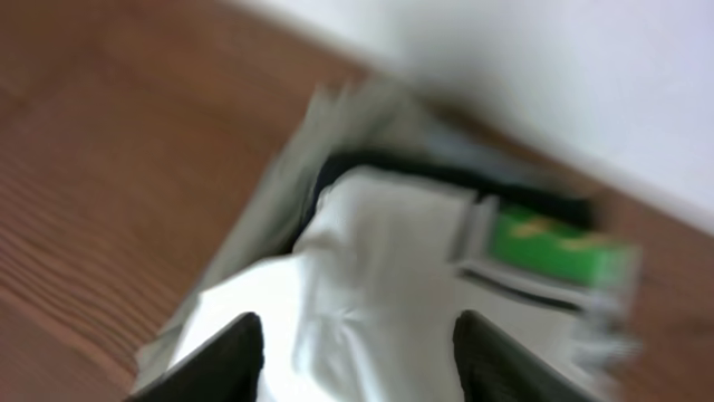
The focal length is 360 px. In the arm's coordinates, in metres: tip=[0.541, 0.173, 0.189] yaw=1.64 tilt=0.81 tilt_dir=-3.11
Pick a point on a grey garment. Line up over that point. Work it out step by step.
Grey garment: pixel (368, 117)
Going straight down, the gripper lands at: (350, 332)
Offset right in the picture ≈ 0.013 m
Offset up in the picture ≈ 0.156 m
Picture right, in the arm's axes = (cos(yaw), sin(yaw)) = (cos(1.64), sin(1.64)) = (-0.069, 0.998)
Picture up, in the arm's axes = (-sin(yaw), cos(yaw)) = (-0.998, -0.069)
Move = offset right · picture right + offset up · picture up = 0.013 · (-0.069, 0.998) + 0.156 · (-0.998, -0.069) = (-0.157, 0.002) m
New position = tip + move = (0.541, 0.173) + (-0.157, 0.002) = (0.384, 0.175) m
Distance to move = √((-0.157)² + 0.002²) = 0.157 m
Already lined up (within 0.02 m)? 0.157 ≥ 0.02, so no
